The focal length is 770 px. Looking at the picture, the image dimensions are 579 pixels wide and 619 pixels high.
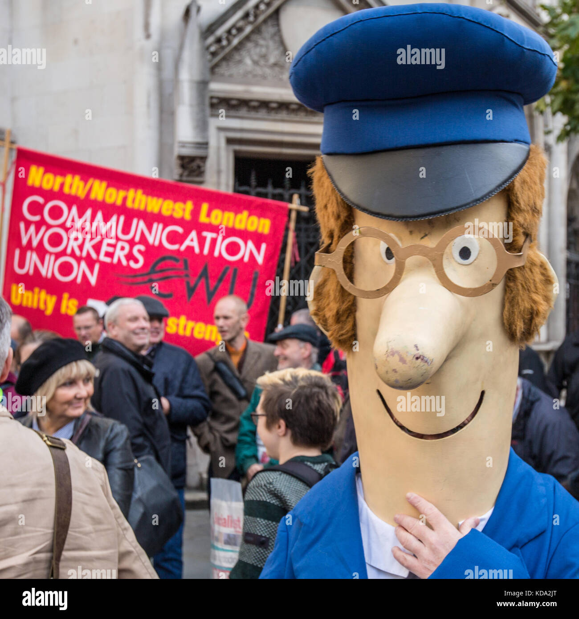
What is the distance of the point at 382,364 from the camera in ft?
4.82

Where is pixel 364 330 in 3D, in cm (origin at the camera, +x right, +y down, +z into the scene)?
(17, 5, 178)

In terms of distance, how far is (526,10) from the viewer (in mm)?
8789

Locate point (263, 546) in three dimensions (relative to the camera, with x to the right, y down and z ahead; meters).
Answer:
(-0.09, 0.81, 2.65)

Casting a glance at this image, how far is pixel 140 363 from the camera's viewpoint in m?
4.49

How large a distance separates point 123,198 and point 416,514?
513 cm

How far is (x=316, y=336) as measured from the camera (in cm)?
524

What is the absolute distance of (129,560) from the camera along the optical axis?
2254 mm

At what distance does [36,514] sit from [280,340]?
3.16m

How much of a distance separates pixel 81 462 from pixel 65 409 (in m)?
1.38

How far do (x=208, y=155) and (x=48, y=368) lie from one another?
4.93m

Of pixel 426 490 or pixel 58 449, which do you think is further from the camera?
pixel 58 449

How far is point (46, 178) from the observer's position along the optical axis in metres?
6.30

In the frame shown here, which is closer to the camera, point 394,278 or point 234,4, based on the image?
point 394,278

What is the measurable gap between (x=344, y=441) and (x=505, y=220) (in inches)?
96.8

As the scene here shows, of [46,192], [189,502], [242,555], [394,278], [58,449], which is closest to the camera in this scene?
[394,278]

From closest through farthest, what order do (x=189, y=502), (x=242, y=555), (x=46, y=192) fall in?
1. (x=242, y=555)
2. (x=46, y=192)
3. (x=189, y=502)

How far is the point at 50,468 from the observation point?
201 cm

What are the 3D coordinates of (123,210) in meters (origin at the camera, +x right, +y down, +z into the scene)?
(-1.37, -0.81, 6.37)

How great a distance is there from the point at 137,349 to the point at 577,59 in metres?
5.04

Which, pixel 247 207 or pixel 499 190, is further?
pixel 247 207

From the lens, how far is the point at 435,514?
65.7 inches

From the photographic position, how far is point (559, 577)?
1.64m
